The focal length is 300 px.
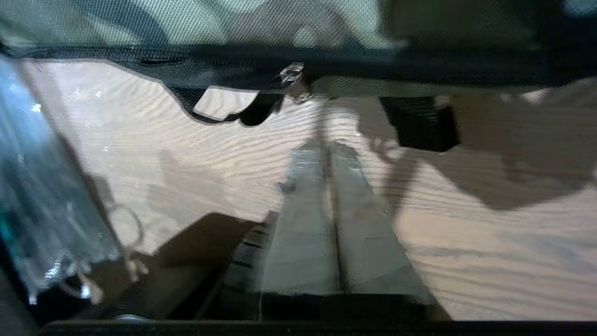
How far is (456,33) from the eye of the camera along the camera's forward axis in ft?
0.384

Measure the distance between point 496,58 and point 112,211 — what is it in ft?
1.912

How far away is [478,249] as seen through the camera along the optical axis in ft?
1.138

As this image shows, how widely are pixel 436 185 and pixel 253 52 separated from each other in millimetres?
261

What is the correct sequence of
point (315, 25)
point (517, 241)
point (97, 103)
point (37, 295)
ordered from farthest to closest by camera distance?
point (37, 295) → point (97, 103) → point (517, 241) → point (315, 25)

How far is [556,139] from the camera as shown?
272 millimetres

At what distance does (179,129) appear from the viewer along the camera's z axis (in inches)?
15.61

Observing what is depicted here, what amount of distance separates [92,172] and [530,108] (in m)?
0.593

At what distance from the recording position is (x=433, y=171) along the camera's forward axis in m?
0.321

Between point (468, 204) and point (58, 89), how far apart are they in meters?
0.564

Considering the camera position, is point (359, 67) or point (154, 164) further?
point (154, 164)

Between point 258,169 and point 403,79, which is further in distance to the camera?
point 258,169

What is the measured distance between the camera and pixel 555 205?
0.979ft

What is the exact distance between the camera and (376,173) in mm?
342

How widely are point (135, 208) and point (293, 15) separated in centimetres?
47.8

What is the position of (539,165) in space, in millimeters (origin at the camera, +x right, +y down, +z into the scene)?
(231, -3, 286)

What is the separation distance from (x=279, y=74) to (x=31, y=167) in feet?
1.639

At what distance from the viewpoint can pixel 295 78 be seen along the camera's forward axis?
0.483 ft

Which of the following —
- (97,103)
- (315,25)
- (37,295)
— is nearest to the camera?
(315,25)

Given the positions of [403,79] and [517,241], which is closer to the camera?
[403,79]

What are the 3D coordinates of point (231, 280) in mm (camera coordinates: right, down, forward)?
(-72, 117, 316)

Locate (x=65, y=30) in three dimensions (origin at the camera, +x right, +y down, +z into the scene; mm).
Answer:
(-122, -72, 155)

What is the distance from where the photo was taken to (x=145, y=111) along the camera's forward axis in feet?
1.313
